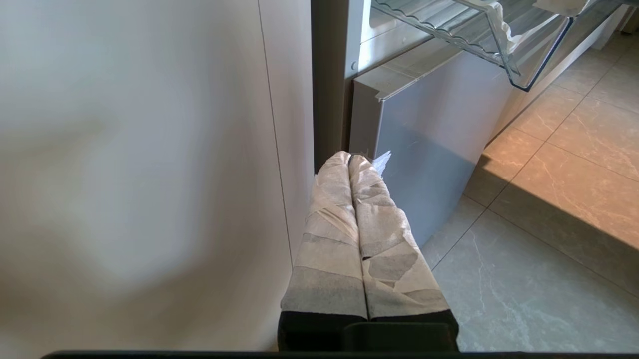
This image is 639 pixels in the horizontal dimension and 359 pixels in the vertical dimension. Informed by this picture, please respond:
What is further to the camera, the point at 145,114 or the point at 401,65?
the point at 401,65

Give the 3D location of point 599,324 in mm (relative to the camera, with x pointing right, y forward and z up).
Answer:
(860, 992, -435)

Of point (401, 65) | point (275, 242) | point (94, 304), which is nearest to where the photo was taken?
point (94, 304)

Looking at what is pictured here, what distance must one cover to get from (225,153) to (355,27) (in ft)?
0.697

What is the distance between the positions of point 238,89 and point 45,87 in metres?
0.157

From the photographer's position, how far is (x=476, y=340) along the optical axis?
962 millimetres

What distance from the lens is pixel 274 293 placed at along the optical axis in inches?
27.04

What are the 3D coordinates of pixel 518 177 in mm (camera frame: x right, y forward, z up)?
(861, 1391, 19)

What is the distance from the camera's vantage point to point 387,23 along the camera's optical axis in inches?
17.25

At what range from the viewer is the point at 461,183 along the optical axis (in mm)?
1006

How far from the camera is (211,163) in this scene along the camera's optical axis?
367 millimetres

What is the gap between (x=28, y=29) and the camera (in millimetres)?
203

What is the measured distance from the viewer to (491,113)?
0.823 metres

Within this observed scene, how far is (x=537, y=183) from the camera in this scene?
1.369 m

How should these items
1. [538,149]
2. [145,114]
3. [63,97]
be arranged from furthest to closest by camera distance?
[538,149], [145,114], [63,97]

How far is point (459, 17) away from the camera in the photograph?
0.467 m

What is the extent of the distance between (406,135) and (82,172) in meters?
0.406

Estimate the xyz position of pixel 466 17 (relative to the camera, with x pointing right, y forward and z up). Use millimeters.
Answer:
(213, 468, 236)

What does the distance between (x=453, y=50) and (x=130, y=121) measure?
1.461ft

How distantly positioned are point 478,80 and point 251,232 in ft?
1.617

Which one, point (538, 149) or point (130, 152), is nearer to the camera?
point (130, 152)

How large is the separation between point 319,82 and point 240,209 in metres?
0.205

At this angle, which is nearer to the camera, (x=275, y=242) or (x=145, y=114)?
(x=145, y=114)
